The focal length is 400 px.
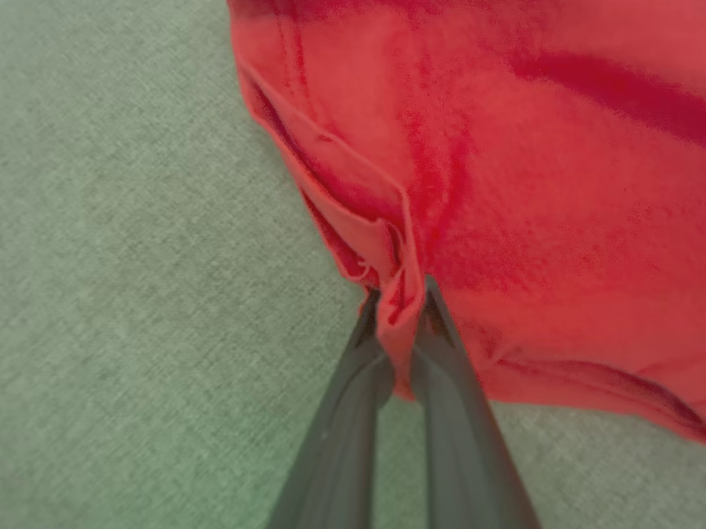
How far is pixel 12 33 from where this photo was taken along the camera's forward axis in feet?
0.479

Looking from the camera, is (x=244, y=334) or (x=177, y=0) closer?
(x=244, y=334)

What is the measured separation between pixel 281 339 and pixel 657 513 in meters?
0.103

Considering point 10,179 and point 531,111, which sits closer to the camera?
point 531,111

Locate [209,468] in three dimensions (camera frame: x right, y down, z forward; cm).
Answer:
(-3.5, 5.0, 9.9)

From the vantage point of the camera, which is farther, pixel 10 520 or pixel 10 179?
pixel 10 179

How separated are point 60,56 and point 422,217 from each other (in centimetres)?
13.2

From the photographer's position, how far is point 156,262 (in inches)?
4.46

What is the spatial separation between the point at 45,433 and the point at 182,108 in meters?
0.096

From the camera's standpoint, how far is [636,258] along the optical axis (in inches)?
3.68

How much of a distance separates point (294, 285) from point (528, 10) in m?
0.098

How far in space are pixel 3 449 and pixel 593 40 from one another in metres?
0.189

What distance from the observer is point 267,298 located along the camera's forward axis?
0.352 ft

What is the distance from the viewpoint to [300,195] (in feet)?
0.370

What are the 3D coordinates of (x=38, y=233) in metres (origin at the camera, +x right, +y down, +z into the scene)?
(-0.089, -0.009, 0.121)

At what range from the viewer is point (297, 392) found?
10.1cm

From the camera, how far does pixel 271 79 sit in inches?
4.26

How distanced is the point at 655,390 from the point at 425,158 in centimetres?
8.0

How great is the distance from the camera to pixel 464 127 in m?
0.103

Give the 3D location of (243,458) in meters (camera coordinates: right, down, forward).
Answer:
(-0.027, 0.047, 0.099)

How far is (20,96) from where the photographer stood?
0.136m
